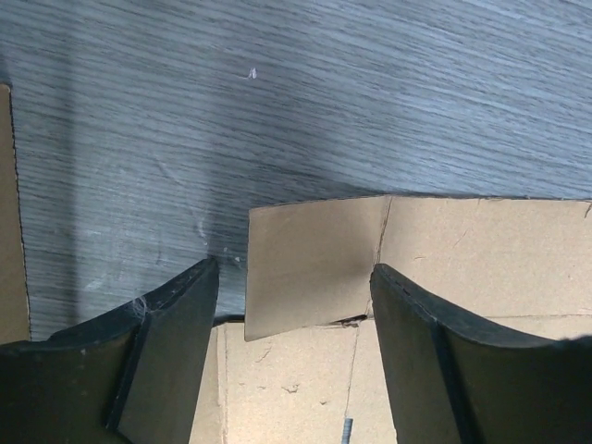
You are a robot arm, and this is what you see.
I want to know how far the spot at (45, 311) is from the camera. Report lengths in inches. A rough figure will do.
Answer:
6 in.
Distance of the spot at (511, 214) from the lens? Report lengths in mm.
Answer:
156 mm.
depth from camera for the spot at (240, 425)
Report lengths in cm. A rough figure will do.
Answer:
18 cm.
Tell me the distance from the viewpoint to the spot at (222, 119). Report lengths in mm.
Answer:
131 mm.
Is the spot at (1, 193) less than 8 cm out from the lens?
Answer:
No.
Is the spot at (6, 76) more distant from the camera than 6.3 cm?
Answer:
Yes.
